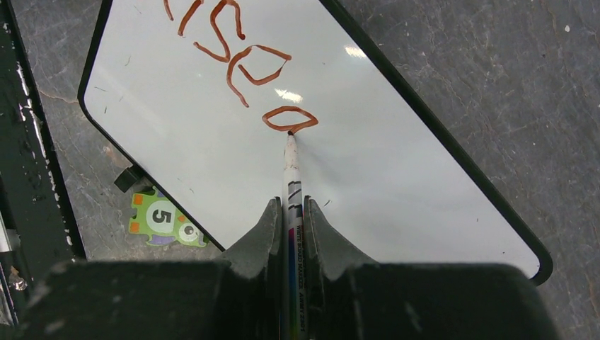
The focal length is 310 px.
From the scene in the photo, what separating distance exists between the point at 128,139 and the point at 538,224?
0.435 metres

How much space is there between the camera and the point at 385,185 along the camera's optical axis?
0.177 meters

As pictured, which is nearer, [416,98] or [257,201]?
[416,98]

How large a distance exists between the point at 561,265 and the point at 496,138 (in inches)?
6.73

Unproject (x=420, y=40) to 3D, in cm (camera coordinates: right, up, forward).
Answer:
(12.9, 13.8, 32.1)

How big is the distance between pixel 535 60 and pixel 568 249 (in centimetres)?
22.1

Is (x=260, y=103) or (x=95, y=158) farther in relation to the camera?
(x=95, y=158)

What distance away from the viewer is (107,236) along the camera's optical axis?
283 mm

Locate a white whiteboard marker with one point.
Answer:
(290, 173)

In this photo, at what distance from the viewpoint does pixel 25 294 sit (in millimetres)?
275

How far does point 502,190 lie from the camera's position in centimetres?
33.9

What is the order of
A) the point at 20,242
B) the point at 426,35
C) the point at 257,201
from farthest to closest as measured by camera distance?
the point at 426,35, the point at 20,242, the point at 257,201

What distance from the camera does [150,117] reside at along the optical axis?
0.746ft

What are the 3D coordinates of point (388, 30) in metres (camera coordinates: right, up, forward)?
(0.093, 0.145, 0.315)

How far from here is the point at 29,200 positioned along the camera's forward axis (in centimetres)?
27.3

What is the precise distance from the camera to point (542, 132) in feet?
1.130

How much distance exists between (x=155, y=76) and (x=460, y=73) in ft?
0.986

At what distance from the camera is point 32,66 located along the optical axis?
27.0cm
